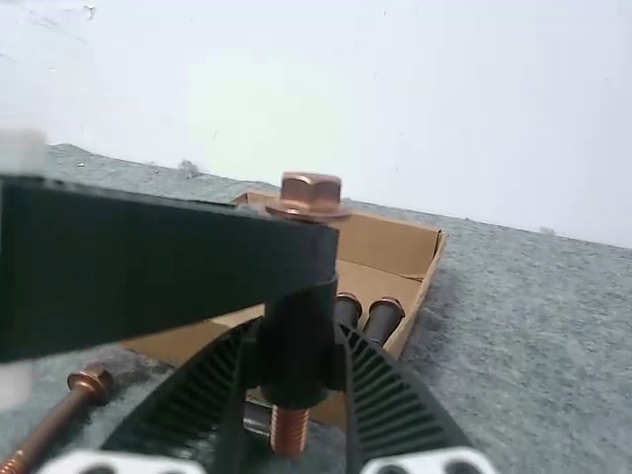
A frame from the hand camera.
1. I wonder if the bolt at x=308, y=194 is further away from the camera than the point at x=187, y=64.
no
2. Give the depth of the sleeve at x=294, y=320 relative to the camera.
approximately 11.2 cm
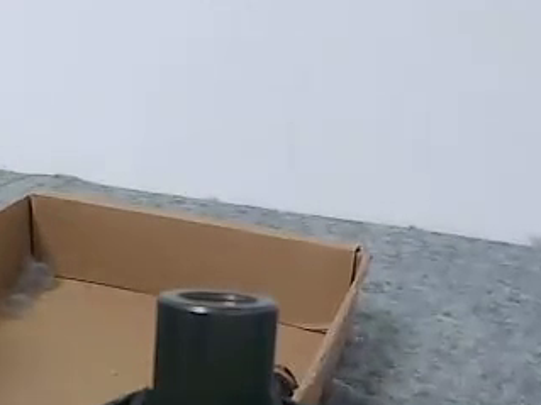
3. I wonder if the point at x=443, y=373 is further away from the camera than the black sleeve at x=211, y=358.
yes
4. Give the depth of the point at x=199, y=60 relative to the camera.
approximately 45.1 cm
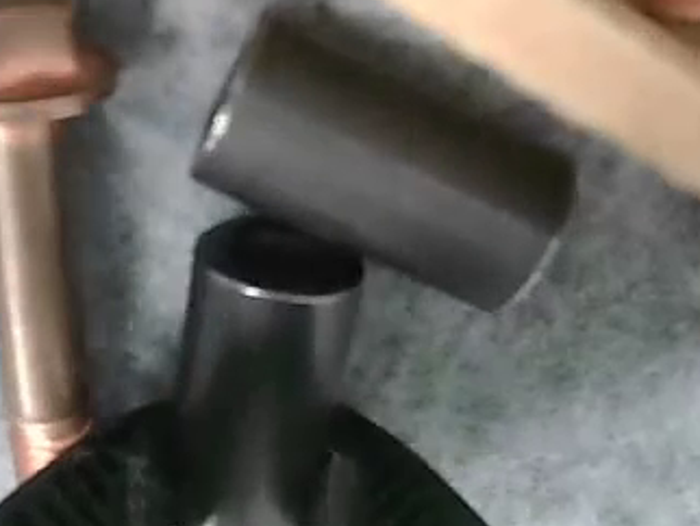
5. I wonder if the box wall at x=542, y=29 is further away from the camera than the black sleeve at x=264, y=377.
no
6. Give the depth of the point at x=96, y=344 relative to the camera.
approximately 10.8 cm
